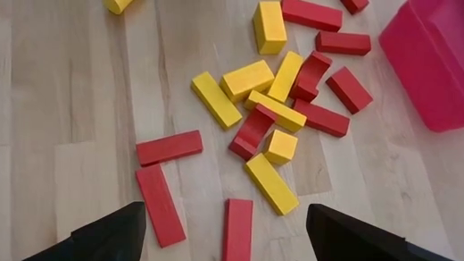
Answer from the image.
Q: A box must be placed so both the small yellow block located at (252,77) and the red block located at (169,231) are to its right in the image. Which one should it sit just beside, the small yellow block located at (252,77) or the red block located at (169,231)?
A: The red block.
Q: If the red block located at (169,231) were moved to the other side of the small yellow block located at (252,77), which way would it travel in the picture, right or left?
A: Right.
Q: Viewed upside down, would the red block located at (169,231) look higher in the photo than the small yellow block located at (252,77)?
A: Yes.
